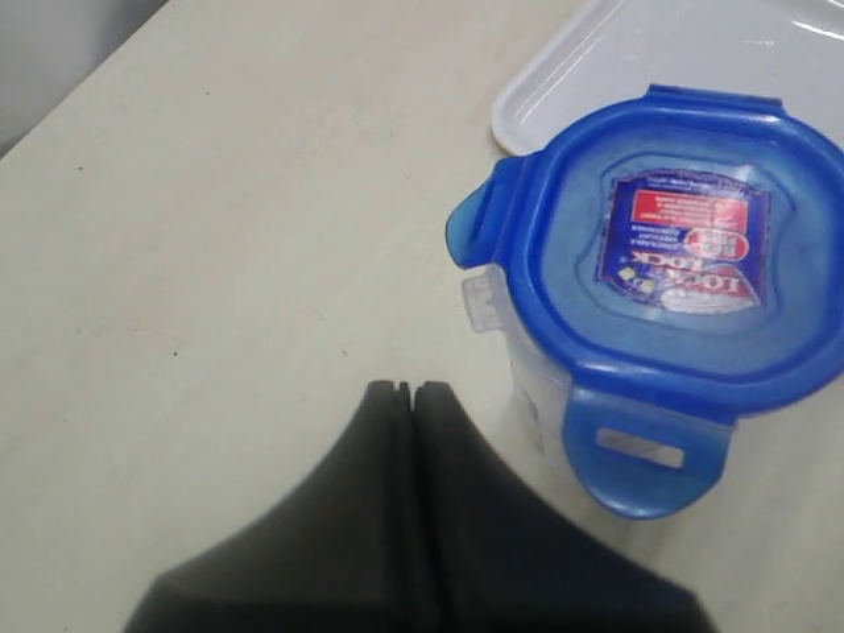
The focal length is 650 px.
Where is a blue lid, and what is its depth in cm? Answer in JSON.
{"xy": [666, 243], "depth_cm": 15.4}
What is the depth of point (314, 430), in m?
0.328
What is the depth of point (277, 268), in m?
0.372
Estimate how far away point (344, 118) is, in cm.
40.9
